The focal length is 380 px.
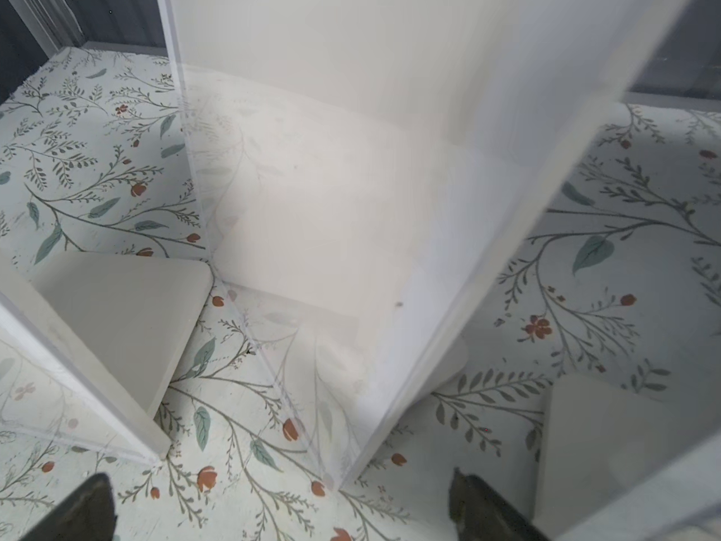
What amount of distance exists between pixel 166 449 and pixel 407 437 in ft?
0.43

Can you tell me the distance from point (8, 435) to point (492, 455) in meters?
0.29

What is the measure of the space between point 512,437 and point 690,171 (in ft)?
0.69

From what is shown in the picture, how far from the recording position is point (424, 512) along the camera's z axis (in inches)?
7.39

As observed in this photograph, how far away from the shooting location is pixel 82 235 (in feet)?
0.92

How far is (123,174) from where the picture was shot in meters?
0.32

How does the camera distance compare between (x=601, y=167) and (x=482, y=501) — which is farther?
(x=601, y=167)

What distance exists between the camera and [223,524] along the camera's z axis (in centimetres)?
18.1

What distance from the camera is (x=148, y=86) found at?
0.38 metres

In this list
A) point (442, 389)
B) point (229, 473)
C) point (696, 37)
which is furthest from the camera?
point (696, 37)

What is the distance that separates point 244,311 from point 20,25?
20.64 inches

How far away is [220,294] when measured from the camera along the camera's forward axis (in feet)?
0.82

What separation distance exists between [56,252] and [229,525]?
24.7cm

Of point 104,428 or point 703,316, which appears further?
point 703,316

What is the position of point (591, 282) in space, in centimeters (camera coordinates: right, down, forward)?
(13.1, 0.7, 25.2)

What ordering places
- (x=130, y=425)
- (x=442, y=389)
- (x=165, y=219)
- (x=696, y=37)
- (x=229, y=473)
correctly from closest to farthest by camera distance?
(x=130, y=425) → (x=229, y=473) → (x=442, y=389) → (x=165, y=219) → (x=696, y=37)

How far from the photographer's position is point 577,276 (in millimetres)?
255

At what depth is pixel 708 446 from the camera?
0.08m

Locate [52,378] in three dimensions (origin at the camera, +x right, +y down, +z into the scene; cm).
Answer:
(-12.4, 4.1, 13.0)

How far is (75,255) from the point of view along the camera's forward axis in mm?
268

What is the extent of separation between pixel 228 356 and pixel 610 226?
0.832 feet

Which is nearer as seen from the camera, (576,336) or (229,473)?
(229,473)

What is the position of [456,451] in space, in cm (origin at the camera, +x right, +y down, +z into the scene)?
(4.6, 8.6, 20.3)
